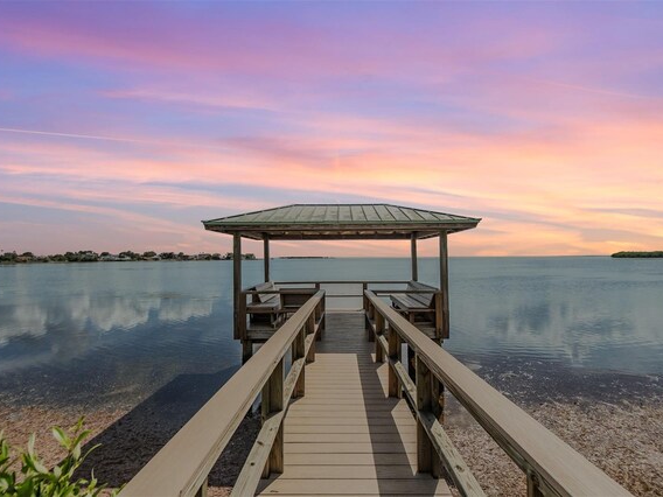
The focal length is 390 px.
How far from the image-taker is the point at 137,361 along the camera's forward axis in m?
17.2

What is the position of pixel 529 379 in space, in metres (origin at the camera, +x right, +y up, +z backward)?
(7.05, -4.68, -13.69)

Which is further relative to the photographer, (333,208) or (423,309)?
(333,208)

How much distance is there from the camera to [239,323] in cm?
956

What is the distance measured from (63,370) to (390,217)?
588 inches

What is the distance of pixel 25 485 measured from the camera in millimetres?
1387

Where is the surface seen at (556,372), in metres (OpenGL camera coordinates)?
(8.59, -4.76, -14.68)

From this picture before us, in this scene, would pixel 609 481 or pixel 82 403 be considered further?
pixel 82 403

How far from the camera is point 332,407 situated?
4.74 meters

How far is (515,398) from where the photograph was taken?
38.1ft

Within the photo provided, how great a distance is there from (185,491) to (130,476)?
26.0 feet

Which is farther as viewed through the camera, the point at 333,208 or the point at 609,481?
the point at 333,208

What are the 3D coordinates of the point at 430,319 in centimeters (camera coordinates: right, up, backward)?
(227, -163, -888)

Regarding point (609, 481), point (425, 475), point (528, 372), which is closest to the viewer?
point (609, 481)

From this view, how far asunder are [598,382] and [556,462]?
15528mm

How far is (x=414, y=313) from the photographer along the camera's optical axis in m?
8.76

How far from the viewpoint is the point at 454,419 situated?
966 cm

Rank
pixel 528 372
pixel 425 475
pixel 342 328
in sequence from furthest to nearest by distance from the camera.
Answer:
1. pixel 528 372
2. pixel 342 328
3. pixel 425 475

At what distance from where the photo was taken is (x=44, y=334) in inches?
932

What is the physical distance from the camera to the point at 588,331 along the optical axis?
23231 millimetres

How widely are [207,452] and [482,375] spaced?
14500 millimetres

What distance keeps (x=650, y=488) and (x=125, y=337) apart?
23254mm

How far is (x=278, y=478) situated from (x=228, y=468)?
17.4ft
